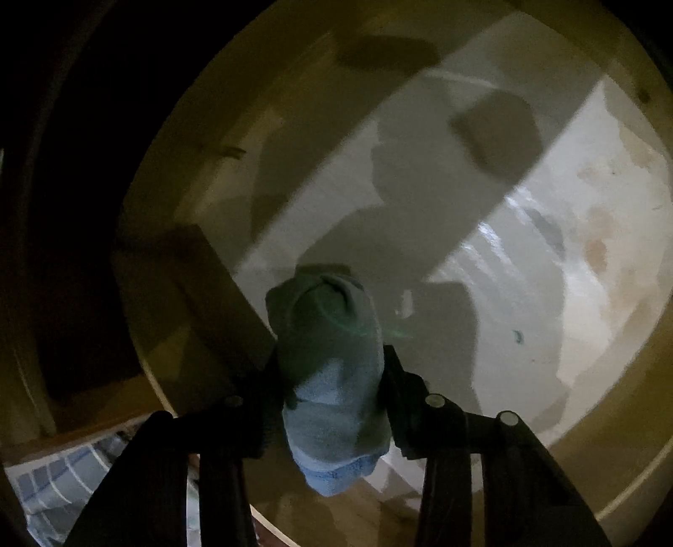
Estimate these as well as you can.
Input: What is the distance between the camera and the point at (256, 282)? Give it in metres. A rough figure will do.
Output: approximately 0.14 metres
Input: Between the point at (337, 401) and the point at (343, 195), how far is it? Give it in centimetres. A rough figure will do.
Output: approximately 9 centimetres
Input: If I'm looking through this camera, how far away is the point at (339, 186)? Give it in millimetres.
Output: approximately 123 millimetres
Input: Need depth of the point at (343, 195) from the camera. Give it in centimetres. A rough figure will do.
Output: approximately 12 centimetres
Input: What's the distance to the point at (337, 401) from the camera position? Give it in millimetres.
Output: approximately 86 millimetres
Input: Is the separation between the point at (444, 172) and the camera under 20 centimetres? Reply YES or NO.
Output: YES
